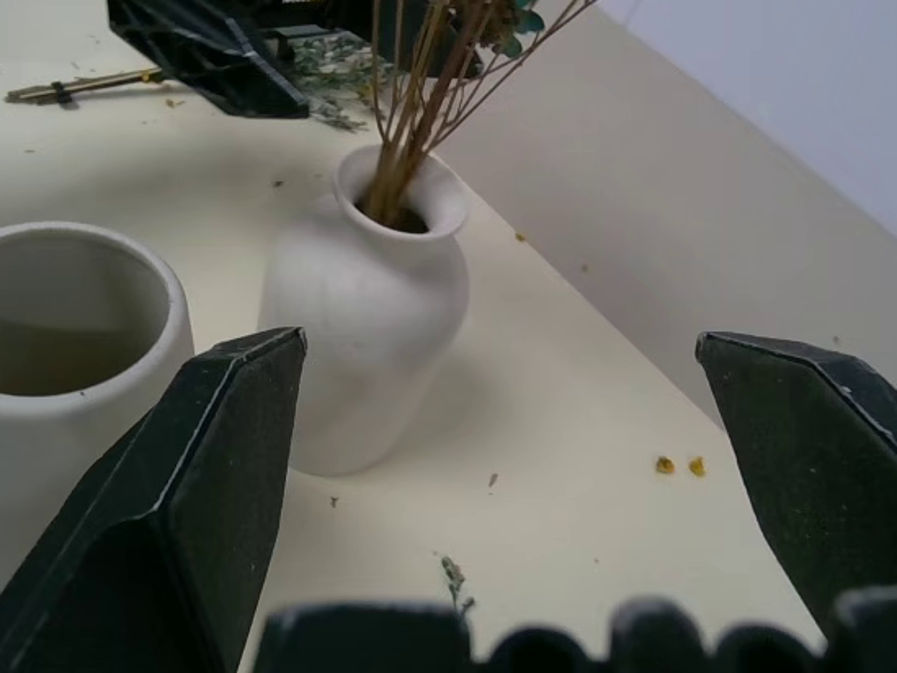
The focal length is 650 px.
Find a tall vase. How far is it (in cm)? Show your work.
Location: (376, 294)
Endpoints: (264, 294), (456, 332)
Size in pixels = √((456 - 264)² + (332 - 294)²) = 196 px
Real size ≈ 7.3 cm
Depth = focal length × real size / size in pixels = 650 × 7.3 / 196 = 24.2 cm
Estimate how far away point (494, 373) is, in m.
0.365
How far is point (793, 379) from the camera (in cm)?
7.7
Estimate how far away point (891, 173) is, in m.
0.576
